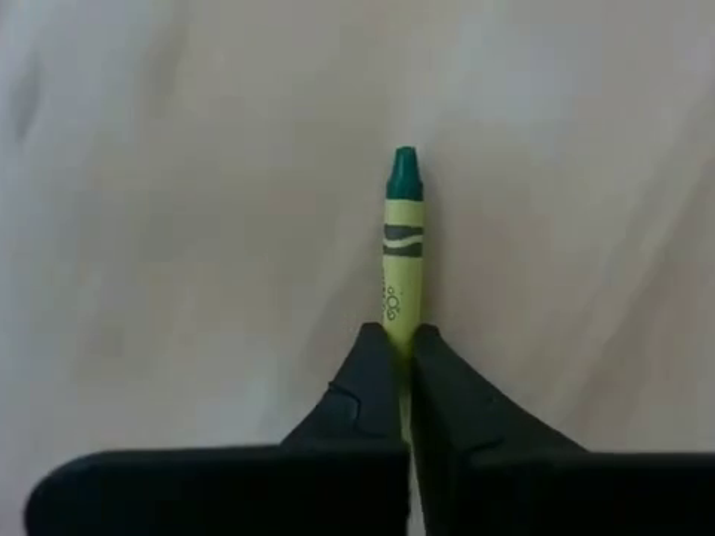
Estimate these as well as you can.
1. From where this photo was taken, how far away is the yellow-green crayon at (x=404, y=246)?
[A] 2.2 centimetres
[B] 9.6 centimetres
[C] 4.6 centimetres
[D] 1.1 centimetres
B
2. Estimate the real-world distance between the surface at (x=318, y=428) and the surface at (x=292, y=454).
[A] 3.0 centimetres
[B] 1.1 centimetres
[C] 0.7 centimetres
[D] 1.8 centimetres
A
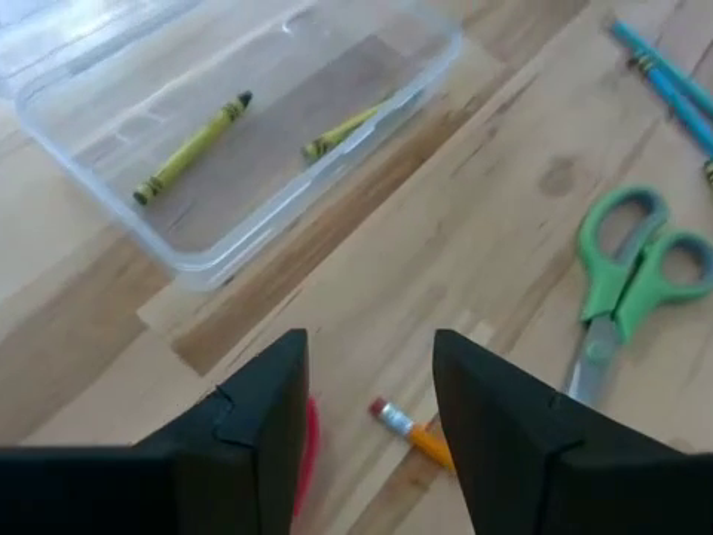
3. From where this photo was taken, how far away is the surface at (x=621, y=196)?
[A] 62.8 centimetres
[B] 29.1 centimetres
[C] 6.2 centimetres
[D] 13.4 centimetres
B
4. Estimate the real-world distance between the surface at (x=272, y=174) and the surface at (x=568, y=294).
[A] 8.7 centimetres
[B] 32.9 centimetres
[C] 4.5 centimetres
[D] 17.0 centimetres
D
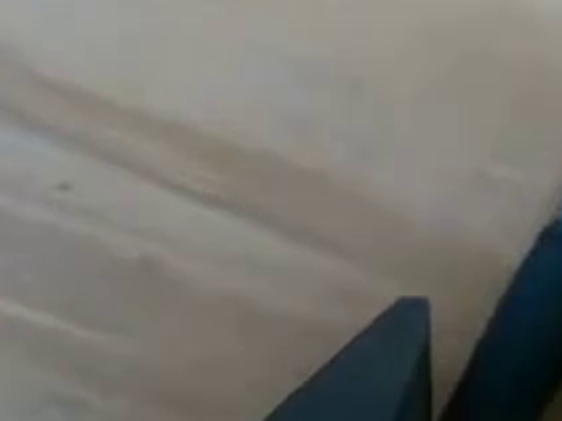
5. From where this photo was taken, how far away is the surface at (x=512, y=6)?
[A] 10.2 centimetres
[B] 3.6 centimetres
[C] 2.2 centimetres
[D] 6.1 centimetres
A
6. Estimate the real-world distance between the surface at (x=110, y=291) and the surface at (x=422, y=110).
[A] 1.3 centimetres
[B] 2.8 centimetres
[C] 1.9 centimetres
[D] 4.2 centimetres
D
